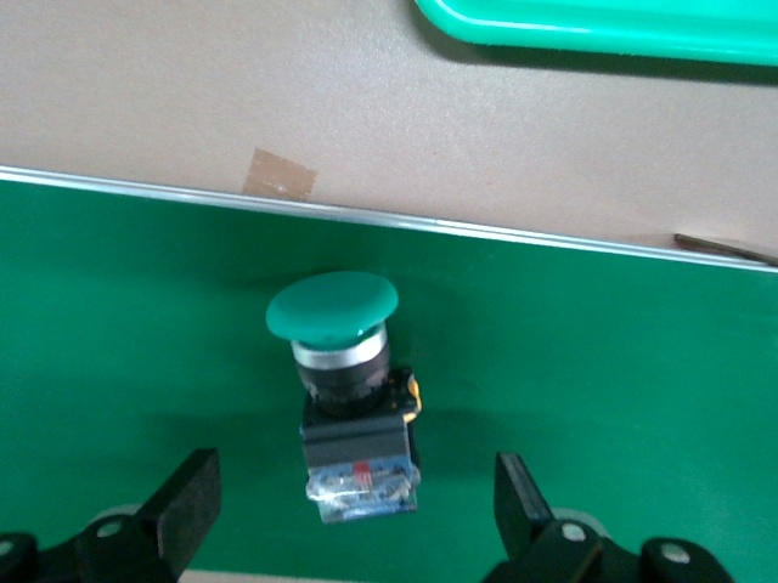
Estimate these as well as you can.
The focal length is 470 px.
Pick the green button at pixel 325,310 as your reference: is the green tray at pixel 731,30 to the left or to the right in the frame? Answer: right
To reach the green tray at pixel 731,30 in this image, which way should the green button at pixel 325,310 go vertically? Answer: up
